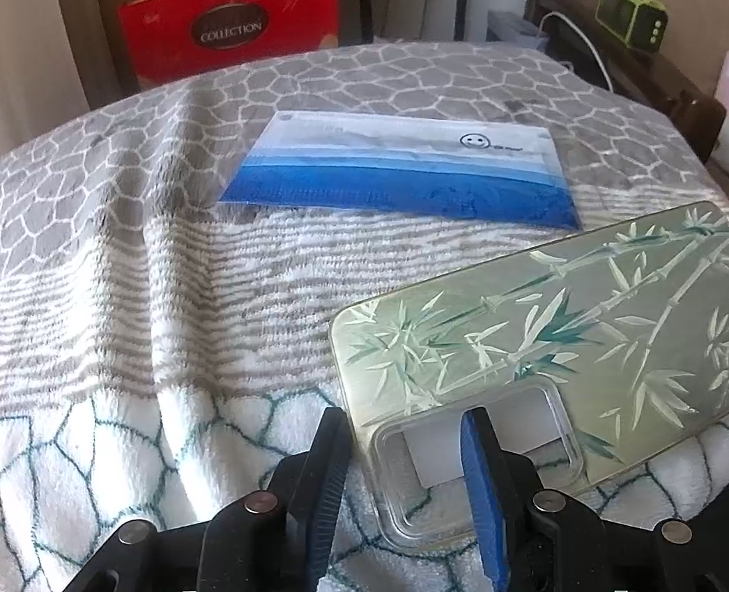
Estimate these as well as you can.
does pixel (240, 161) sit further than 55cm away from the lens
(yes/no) No.
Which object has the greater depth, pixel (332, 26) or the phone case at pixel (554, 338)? Pixel (332, 26) is the farther one.
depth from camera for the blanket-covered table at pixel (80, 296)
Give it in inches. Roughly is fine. It's about 6in away.
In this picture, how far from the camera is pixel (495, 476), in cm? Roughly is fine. Pixel (495, 476) sits about 8cm away.
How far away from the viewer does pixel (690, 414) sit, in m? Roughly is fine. Depth: 0.11m.
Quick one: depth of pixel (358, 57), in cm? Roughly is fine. 32cm.
